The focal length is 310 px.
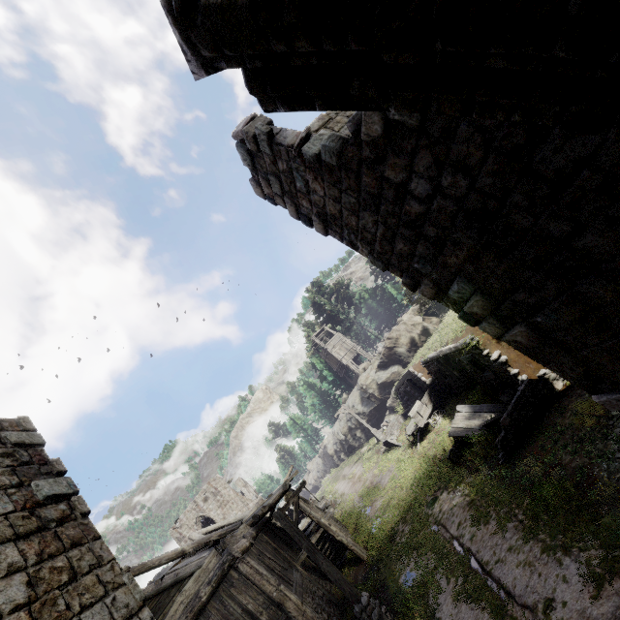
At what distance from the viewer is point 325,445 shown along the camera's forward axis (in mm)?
49281

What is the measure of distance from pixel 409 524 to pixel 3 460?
44.1 ft

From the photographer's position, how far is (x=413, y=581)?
942 cm

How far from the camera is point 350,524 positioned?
18.7m

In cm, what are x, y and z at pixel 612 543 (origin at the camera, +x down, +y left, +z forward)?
(417, -540, 553)

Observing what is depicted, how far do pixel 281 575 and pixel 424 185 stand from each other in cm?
1364

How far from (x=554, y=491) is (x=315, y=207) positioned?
8.71m

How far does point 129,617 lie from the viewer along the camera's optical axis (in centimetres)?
427

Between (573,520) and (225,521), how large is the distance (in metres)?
22.2

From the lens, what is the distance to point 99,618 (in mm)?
3984

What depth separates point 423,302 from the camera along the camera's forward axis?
27.3 meters

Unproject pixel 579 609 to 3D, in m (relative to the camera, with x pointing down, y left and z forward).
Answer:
(5.15, -4.63, 5.32)

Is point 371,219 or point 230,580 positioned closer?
point 371,219

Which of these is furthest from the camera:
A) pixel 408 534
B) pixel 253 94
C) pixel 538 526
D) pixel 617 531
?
pixel 408 534

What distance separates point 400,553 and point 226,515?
22731mm

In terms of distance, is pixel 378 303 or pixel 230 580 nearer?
pixel 230 580

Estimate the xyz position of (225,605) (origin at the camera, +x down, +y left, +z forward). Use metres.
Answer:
(9.17, 2.63, 9.61)

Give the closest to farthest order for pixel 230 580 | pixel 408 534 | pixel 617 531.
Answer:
pixel 617 531
pixel 230 580
pixel 408 534

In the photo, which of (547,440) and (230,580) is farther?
(230,580)

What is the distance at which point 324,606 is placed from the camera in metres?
11.7

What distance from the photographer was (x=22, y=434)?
5.57 metres

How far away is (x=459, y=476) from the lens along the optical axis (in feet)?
38.6

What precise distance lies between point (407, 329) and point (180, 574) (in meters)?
26.7
